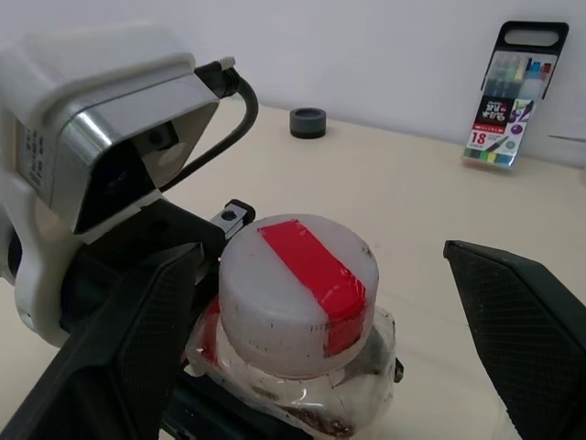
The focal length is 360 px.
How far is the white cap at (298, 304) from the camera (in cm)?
8.9
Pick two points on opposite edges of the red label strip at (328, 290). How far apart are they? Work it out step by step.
Actual size ≈ 3.4 cm
Endpoints: (290, 220), (355, 341)
Size in the image = √((355 - 290)² + (341 - 220)²) = 137 px
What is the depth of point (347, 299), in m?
0.078
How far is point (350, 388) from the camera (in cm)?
9.7
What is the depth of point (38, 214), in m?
0.098
